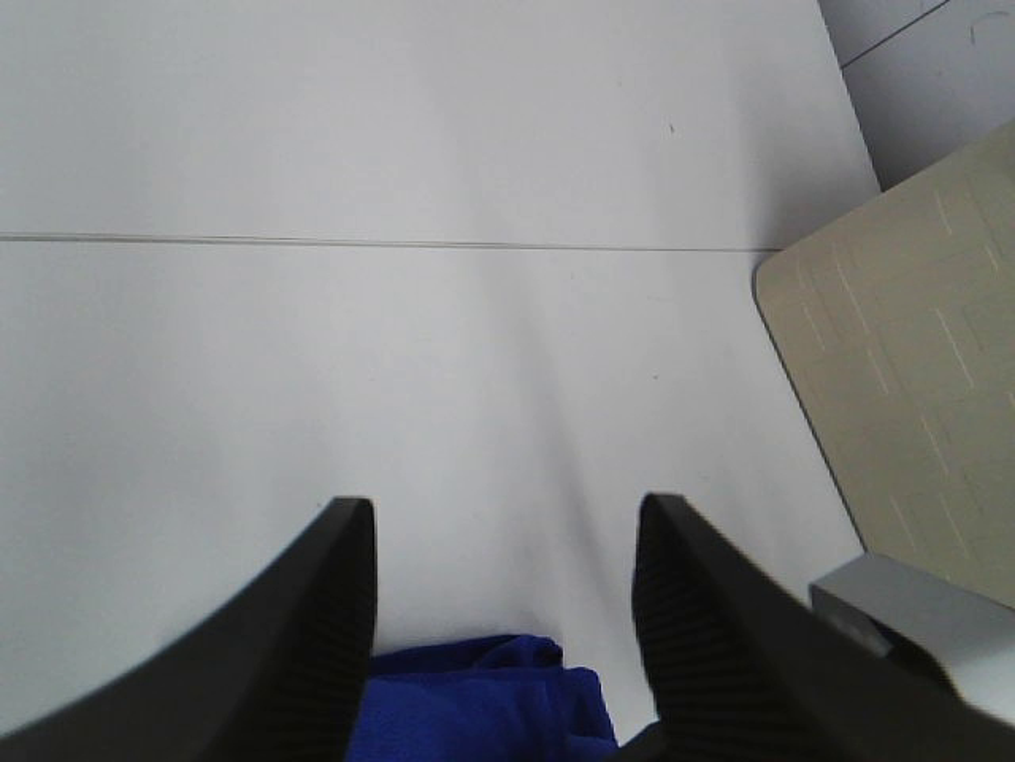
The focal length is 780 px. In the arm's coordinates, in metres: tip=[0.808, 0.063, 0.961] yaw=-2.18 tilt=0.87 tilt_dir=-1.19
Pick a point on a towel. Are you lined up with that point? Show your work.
Towel: pixel (492, 699)
Where the gripper would land if lowered straight down: (159, 586)
Error right in the picture ≈ 0.135 m
Error up in the picture ≈ -0.043 m
Picture right, in the arm's axes = (cos(yaw), sin(yaw)) = (cos(-2.18), sin(-2.18)) = (-0.572, -0.820)
Picture up, in the arm's axes = (-sin(yaw), cos(yaw)) = (0.820, -0.572)
Move = error right · picture right + error up · picture up = 0.135 · (-0.572, -0.820) + (-0.043) · (0.820, -0.572) = (-0.112, -0.086) m
New position = tip + move = (0.808, 0.063) + (-0.112, -0.086) = (0.696, -0.023) m
Length of the move = √((-0.112)² + (-0.086)²) = 0.141 m
Lined up (within 0.02 m)? 0.141 ≥ 0.02, so no
